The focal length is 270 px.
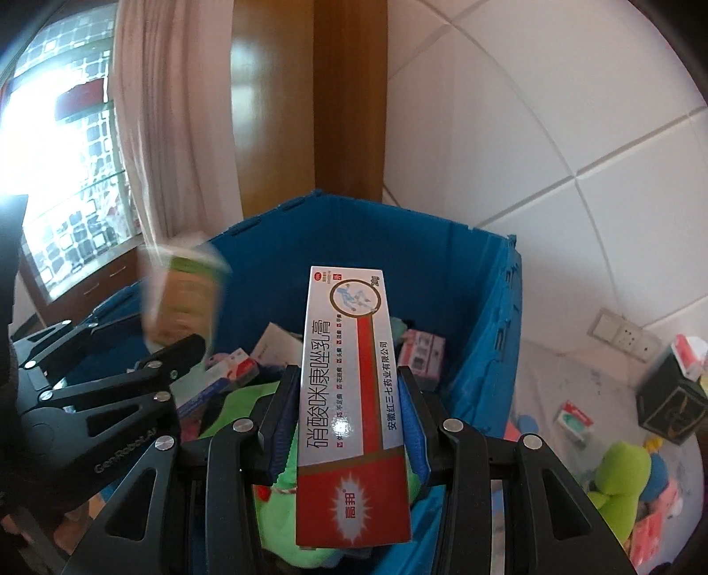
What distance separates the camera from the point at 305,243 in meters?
0.53

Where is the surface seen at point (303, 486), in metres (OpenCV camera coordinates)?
(-0.016, 0.066, 0.079)

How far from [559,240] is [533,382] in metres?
0.33

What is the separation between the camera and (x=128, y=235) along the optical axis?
1111 millimetres

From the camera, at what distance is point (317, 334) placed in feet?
0.41

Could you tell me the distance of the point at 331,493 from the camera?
0.08 m

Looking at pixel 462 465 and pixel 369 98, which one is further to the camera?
pixel 369 98

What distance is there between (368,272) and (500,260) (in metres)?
0.33

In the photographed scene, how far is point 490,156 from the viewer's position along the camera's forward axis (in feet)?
1.53

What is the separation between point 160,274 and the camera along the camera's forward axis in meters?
0.14

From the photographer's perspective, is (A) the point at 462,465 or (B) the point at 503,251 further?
(B) the point at 503,251

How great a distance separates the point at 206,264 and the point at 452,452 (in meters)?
0.17

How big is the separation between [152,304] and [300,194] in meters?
0.53

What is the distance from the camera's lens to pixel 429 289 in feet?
1.75

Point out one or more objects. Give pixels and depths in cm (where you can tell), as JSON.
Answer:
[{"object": "blurred bottle", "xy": [186, 301], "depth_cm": 14.8}, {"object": "small carton", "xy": [573, 418]}, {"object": "green plush toy", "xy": [620, 469]}, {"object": "black box", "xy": [673, 398]}]

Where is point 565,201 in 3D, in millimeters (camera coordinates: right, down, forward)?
(457, -210, 415)

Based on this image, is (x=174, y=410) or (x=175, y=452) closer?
(x=175, y=452)

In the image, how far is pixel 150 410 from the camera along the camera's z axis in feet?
0.26
